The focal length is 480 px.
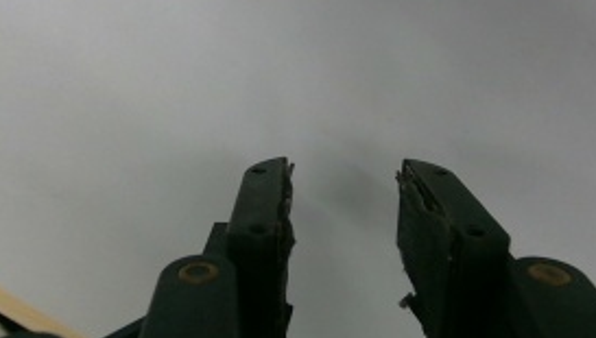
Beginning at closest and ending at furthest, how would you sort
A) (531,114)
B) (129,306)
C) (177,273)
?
1. (177,273)
2. (531,114)
3. (129,306)

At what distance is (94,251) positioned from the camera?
0.145 meters

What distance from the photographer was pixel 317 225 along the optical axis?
0.141 metres

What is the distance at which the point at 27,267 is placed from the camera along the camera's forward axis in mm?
148

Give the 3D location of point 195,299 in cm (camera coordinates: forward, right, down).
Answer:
(6.5, -1.4, 1.8)

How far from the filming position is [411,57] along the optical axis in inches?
4.96

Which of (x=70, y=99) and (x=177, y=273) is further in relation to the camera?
(x=70, y=99)

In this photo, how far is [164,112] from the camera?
0.132 m

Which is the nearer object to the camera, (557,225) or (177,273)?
(177,273)

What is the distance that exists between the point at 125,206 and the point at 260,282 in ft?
0.260

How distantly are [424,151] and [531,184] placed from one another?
0.107 feet

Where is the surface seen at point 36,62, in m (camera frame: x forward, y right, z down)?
(0.130, -0.072, -0.029)

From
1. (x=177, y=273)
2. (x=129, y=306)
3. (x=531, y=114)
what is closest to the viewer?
(x=177, y=273)

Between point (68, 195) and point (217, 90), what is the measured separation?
0.055m

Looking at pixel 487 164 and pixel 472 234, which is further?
pixel 487 164

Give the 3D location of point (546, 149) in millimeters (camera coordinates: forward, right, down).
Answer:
(132, 70, -6)

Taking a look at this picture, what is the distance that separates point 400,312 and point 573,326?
92 millimetres

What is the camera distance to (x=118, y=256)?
0.146m

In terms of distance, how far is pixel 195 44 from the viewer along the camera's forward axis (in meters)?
0.127

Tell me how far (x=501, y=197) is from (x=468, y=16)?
52 millimetres

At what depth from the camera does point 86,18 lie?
126mm

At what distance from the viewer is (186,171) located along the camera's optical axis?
0.137 m

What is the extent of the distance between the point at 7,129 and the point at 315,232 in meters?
0.093
